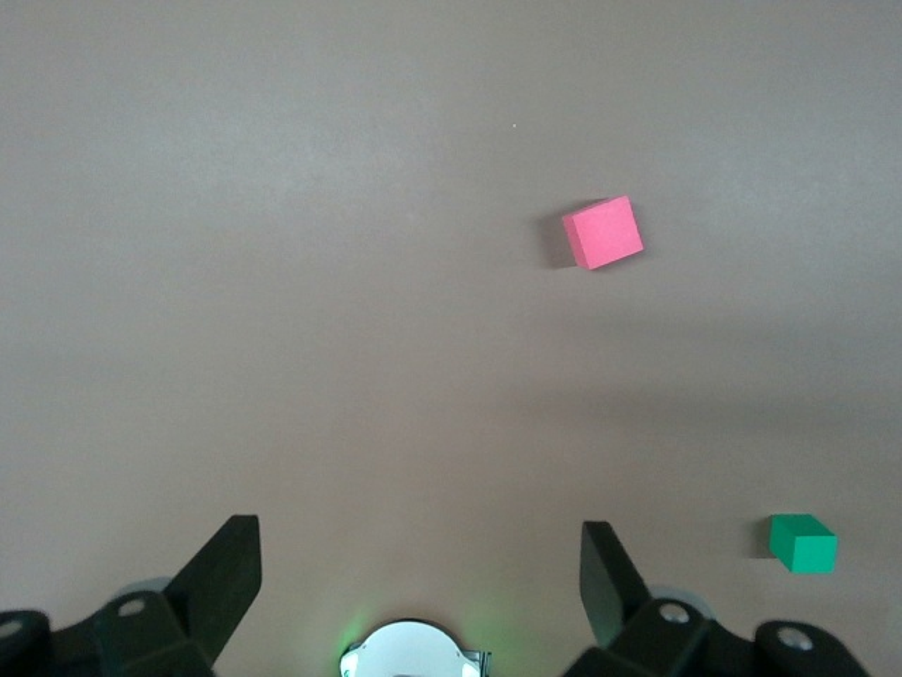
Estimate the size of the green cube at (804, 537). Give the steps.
Actual size ≈ 6.9 cm
Edges: (804, 515), (804, 573)
Size in the image = 573 − 515 = 58 px
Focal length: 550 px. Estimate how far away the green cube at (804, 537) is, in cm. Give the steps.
Depth = focal length × actual size ÷ size in the image = 550 × 6.9 ÷ 58 = 65.4 cm
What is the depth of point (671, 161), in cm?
60.2
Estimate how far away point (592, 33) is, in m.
0.577
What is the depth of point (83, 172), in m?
0.615
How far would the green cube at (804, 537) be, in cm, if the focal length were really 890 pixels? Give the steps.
Depth = focal length × actual size ÷ size in the image = 890 × 6.9 ÷ 58 = 105.9 cm
